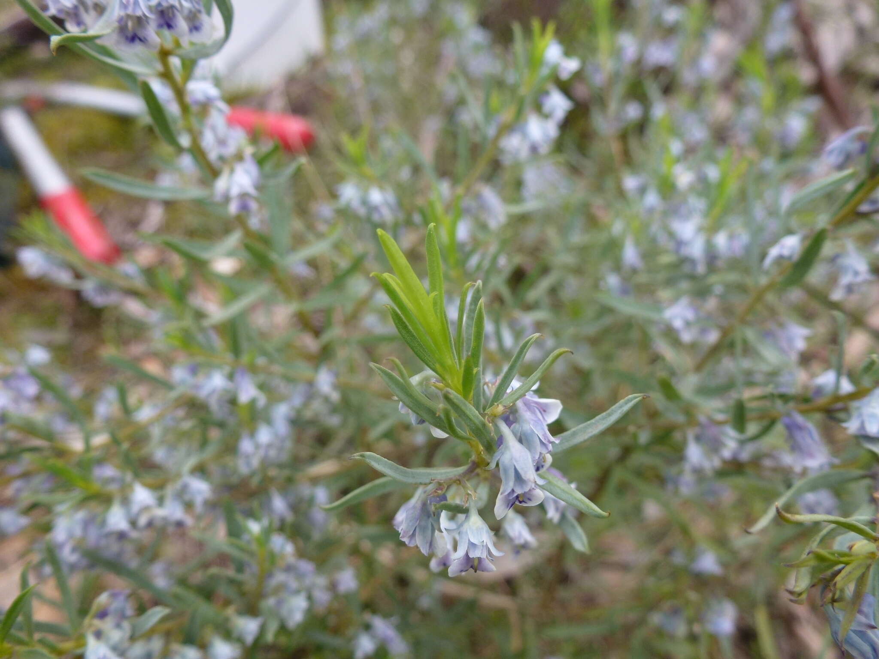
(1) length the narrow green leaf at (142,186) please
Solution: 3 cm.
(2) How much length does the cluster of leaves at stem tip at (449,351) have?
Solution: 4 cm.
